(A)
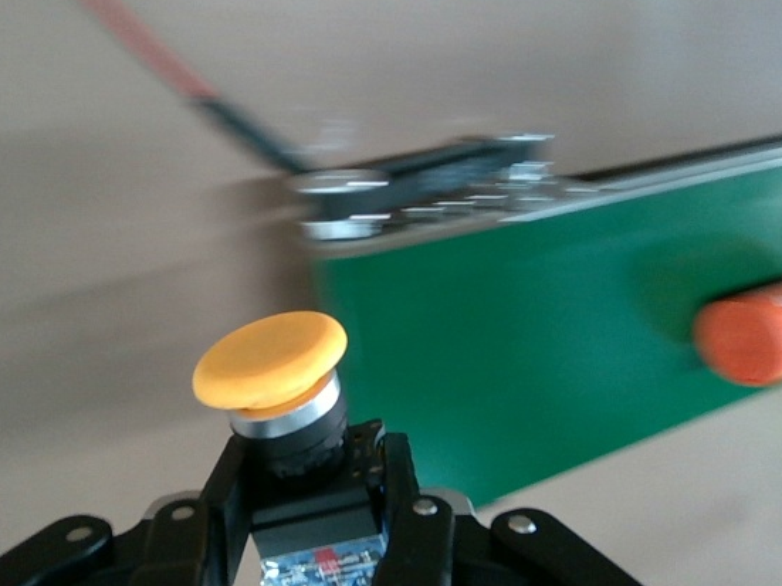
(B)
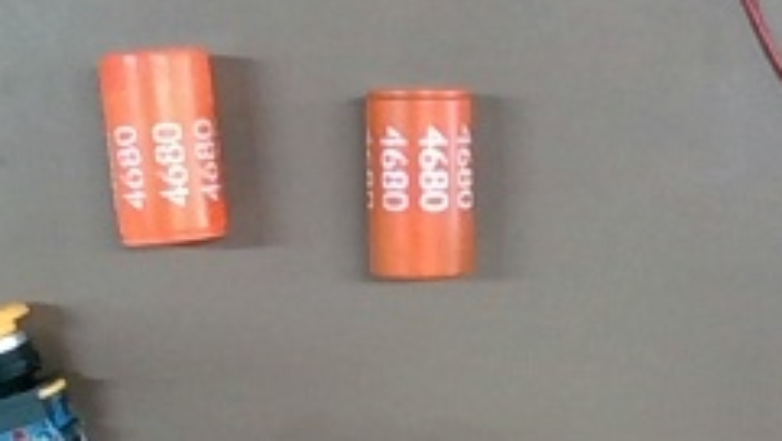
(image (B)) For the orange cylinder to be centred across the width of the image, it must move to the right.
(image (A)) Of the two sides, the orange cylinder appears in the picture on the right.
